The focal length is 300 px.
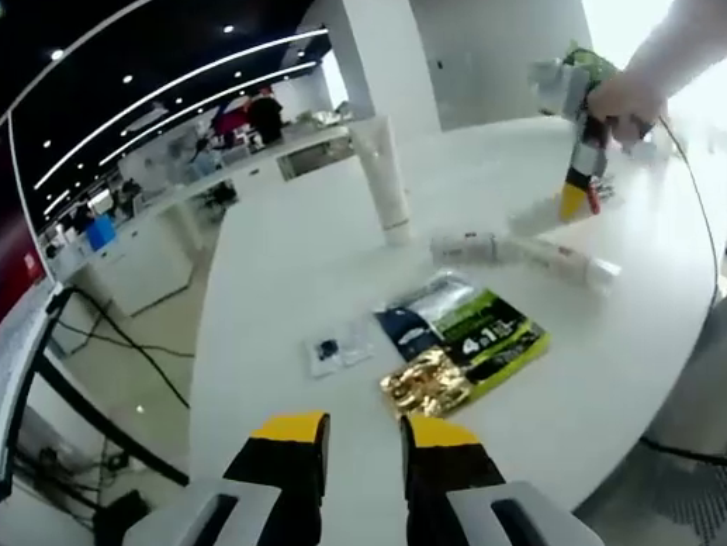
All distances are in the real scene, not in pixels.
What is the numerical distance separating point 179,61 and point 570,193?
5033mm

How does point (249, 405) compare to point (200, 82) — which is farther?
point (200, 82)

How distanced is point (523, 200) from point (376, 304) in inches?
13.32

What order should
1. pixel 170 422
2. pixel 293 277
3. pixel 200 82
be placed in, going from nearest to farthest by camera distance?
1. pixel 293 277
2. pixel 170 422
3. pixel 200 82

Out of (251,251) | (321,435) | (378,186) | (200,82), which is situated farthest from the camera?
(200,82)

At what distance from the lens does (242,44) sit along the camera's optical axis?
3367mm

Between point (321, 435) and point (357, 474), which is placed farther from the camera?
point (357, 474)

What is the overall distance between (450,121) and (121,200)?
492.4 centimetres

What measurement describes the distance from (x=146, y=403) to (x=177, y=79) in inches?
184.83

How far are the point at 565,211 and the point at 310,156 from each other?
3151 mm

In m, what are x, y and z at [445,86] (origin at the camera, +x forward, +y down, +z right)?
(2.894, -2.181, 0.943)

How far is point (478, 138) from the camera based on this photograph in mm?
953

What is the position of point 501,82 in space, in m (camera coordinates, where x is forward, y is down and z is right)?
(2.221, -1.851, 1.322)

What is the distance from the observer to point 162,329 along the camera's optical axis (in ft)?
6.25

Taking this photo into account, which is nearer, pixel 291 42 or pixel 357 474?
pixel 357 474

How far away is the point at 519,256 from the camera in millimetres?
330

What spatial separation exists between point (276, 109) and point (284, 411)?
4.12 meters

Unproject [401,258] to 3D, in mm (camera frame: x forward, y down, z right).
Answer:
(405, -20, 52)

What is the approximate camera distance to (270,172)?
87.12 inches

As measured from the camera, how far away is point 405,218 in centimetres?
41.7

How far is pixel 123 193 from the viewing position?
3600mm

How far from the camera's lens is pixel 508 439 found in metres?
0.17

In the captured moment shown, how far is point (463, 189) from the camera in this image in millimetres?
560
